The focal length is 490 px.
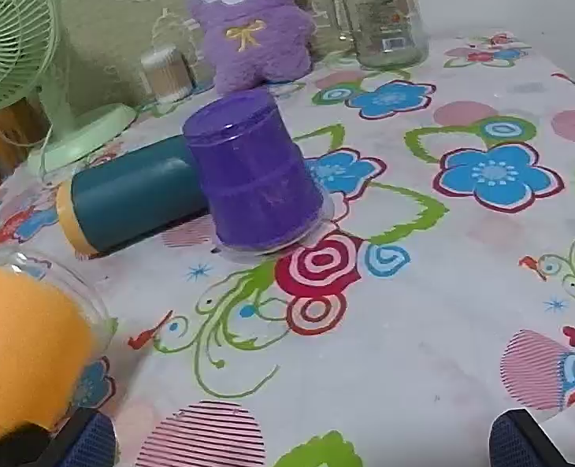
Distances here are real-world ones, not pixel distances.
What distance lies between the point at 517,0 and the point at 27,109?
0.758 metres

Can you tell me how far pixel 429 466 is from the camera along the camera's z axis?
14.7 cm

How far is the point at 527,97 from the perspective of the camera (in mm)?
366

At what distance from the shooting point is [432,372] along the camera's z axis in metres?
0.179

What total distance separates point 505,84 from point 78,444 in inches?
17.04

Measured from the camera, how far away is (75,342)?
0.178 m

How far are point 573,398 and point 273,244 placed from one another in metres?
0.172

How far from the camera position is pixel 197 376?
0.701 ft

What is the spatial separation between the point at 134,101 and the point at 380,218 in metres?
0.549

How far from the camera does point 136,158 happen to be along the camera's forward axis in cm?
32.6

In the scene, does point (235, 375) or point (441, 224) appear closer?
point (235, 375)

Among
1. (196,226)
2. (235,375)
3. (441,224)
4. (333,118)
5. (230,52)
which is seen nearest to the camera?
(235,375)

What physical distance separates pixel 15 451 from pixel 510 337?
0.194 metres

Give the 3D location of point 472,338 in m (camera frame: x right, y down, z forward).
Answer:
(0.076, 0.042, 0.187)

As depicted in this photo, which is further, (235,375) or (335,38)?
(335,38)

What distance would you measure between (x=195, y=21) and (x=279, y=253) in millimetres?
427

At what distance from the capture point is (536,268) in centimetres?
20.8

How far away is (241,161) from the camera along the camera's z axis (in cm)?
24.8

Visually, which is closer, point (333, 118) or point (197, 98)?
point (333, 118)

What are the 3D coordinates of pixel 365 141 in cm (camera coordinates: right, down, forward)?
(5.9, -7.1, 36.6)

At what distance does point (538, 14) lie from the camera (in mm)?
566

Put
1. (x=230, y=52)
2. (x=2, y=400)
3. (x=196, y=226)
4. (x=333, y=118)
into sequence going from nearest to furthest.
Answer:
(x=2, y=400), (x=196, y=226), (x=333, y=118), (x=230, y=52)

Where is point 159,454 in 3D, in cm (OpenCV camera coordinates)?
(-5.4, 9.1, 18.2)
